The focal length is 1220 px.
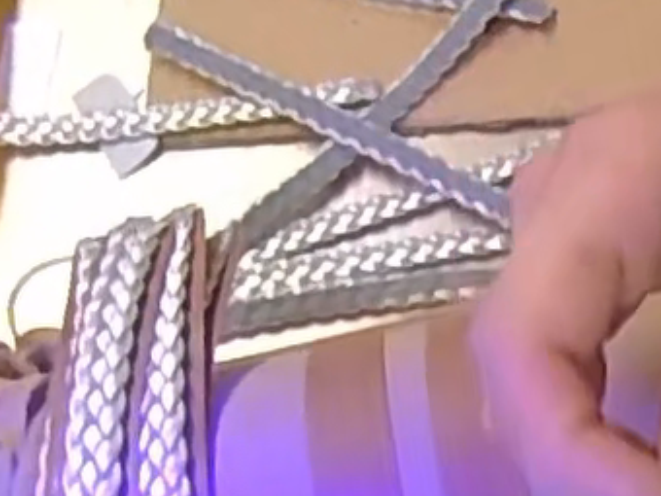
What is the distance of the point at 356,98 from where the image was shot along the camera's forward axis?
47.1 centimetres

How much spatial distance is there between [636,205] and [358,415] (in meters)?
0.128

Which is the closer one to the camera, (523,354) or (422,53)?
(523,354)

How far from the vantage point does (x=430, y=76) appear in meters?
0.473

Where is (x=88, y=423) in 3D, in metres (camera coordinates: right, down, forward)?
(-0.057, 0.041, 0.289)

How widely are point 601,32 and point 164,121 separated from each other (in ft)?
1.151

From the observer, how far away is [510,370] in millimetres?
185

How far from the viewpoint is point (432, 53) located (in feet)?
1.561

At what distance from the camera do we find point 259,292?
1.445ft

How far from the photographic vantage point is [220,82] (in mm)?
483

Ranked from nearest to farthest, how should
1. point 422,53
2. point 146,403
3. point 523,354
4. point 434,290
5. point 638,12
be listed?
point 523,354
point 146,403
point 434,290
point 422,53
point 638,12

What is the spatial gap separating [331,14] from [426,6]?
0.042 metres

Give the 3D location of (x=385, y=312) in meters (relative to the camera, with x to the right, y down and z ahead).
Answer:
(0.020, 0.023, 0.428)

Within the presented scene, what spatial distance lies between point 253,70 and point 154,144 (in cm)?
4.8

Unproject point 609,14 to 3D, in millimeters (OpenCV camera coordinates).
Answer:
(168, -141, 729)

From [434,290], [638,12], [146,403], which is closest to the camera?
[146,403]

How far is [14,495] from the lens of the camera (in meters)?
0.295

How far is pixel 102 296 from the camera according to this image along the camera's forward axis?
1.034 ft

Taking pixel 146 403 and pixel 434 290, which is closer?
pixel 146 403

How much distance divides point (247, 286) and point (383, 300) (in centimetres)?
5.0

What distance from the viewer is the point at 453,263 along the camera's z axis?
1.424 feet

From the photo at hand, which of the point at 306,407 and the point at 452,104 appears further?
the point at 452,104

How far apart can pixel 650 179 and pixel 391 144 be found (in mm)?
259
